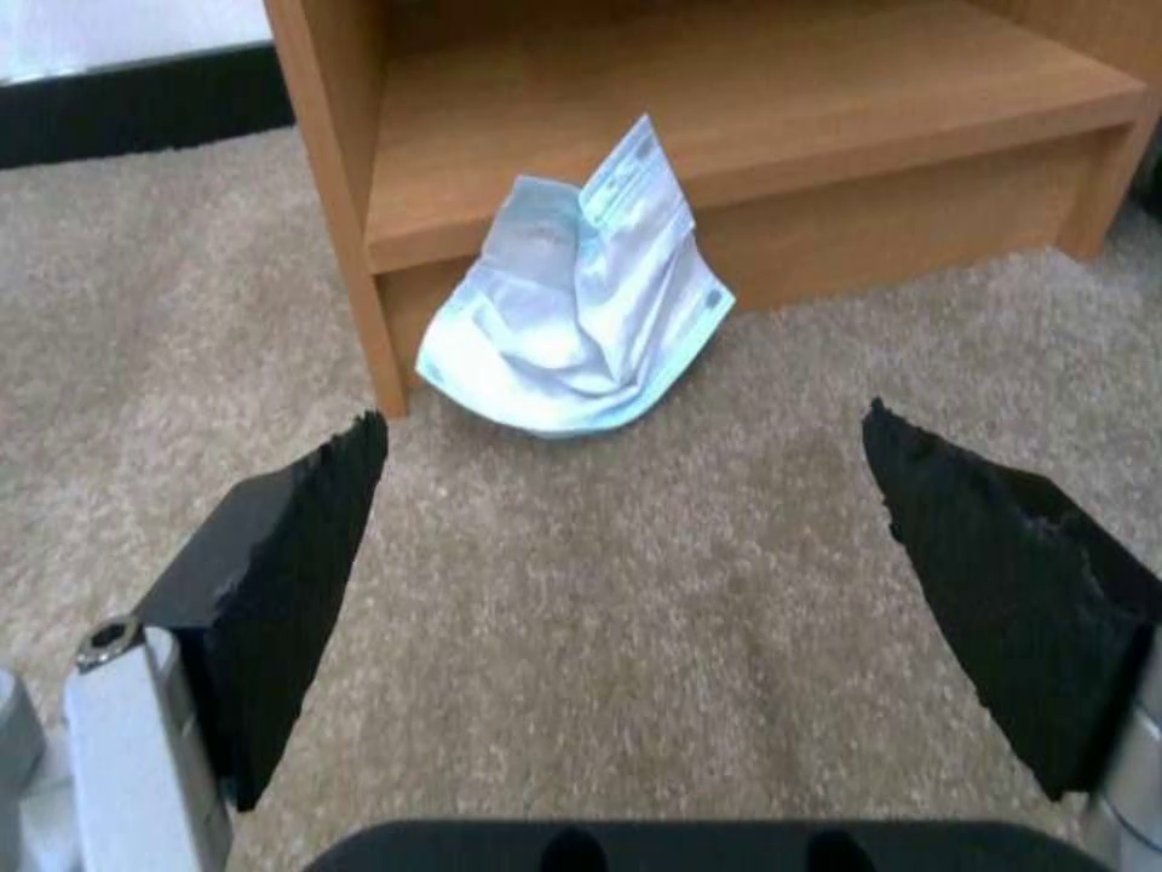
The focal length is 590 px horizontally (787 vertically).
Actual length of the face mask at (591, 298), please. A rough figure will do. 134 mm.
